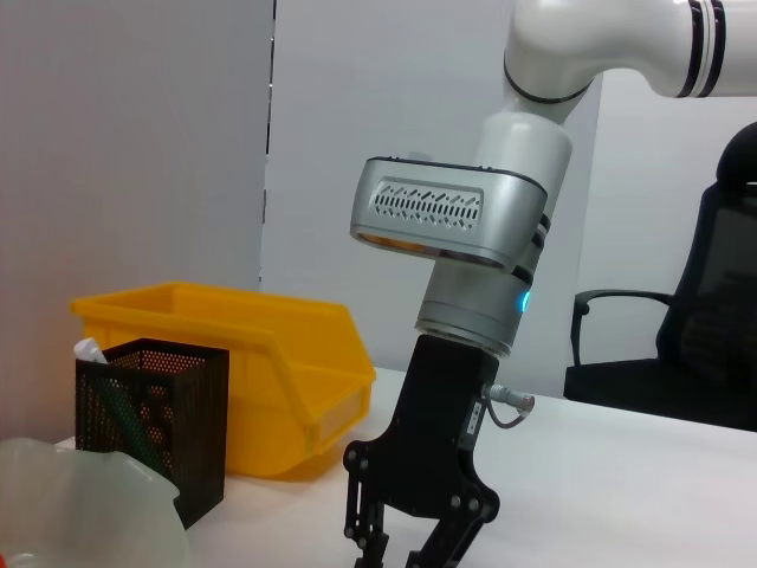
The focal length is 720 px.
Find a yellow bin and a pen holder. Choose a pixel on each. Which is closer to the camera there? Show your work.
Yellow bin: at (275, 340), depth: about 51.6 cm
Pen holder: at (154, 405), depth: about 44.1 cm
Comparison: 44.1 < 51.6
Closer to the camera: pen holder
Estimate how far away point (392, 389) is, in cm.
80.2
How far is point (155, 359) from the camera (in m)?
0.516
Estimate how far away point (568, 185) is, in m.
0.843
